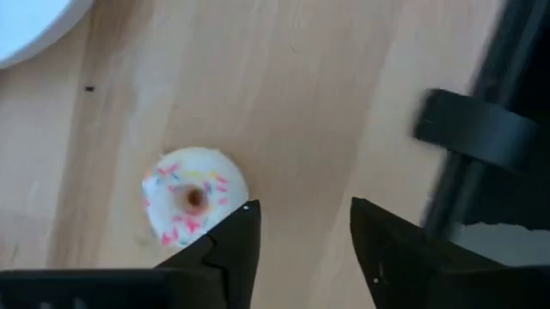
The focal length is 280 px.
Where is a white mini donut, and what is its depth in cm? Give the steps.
Pixel: (193, 184)
Opposite edges: (150, 219), (231, 161)
Apparent size = sqrt((231 - 150)^2 + (219 - 161)^2) = 100 px
True size: about 5.3 cm
Distance from the camera = focal length * true size / apparent size = 280 * 5.3 / 100 = 14.8 cm
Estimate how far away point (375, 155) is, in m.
0.154
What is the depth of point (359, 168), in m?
0.155
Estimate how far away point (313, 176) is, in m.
0.156
